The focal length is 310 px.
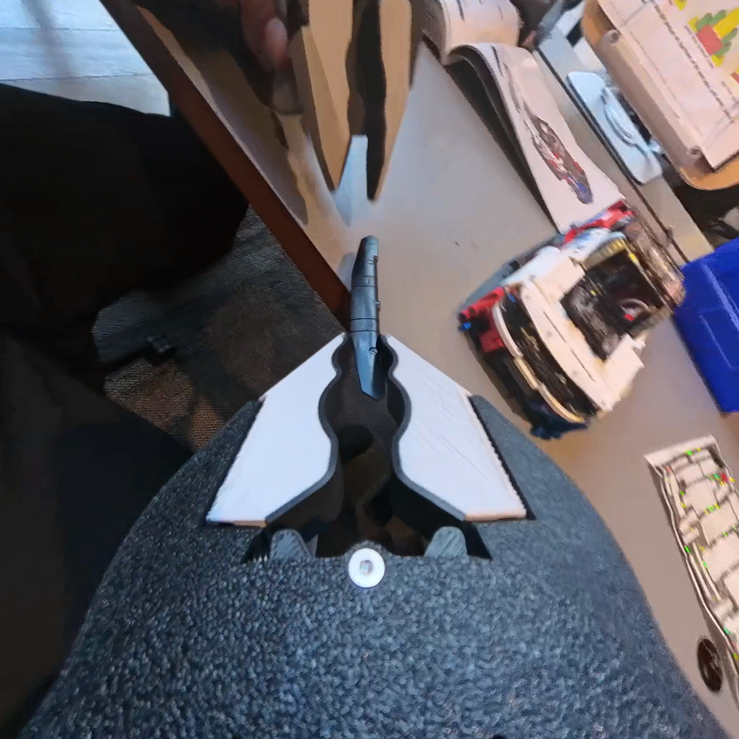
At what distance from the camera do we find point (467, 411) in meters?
0.09

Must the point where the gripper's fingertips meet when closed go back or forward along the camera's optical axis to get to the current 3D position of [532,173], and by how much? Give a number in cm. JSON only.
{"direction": "forward", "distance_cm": 19.2}

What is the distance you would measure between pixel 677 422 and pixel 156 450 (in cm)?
51.4

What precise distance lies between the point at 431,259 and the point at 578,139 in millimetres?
422

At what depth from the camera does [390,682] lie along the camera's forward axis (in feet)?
0.13

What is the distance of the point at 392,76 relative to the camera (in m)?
0.17

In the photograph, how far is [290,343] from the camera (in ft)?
2.94

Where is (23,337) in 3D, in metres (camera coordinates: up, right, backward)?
(0.024, -0.264, -0.237)

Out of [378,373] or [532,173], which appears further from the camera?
[532,173]

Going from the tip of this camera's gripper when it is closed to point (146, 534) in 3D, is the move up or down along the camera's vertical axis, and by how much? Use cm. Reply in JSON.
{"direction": "down", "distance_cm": 4.6}

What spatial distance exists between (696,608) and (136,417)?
1.608 feet

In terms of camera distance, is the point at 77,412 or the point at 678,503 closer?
the point at 77,412

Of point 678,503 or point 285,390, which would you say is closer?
point 285,390

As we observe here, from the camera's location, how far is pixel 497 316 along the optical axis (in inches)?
8.44

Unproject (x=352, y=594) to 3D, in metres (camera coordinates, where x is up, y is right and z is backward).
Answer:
(-0.035, -0.003, -0.049)

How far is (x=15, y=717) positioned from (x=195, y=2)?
41.7 cm

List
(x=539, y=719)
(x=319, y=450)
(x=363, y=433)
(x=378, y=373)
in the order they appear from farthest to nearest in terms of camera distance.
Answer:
(x=363, y=433)
(x=378, y=373)
(x=319, y=450)
(x=539, y=719)

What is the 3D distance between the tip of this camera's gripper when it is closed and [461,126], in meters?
0.31

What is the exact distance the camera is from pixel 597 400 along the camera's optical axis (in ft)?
0.68

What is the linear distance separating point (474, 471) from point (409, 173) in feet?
0.90

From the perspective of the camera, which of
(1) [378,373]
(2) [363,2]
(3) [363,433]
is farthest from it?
(3) [363,433]

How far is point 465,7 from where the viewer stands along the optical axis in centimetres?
34.3

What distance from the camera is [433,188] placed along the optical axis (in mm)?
275

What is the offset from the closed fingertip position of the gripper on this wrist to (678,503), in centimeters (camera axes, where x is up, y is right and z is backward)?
(-13.9, 28.8, -13.6)

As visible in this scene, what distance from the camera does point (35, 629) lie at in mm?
153

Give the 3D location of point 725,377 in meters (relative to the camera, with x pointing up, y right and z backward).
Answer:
(-0.009, 0.441, -0.384)

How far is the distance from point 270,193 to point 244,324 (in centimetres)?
71.3
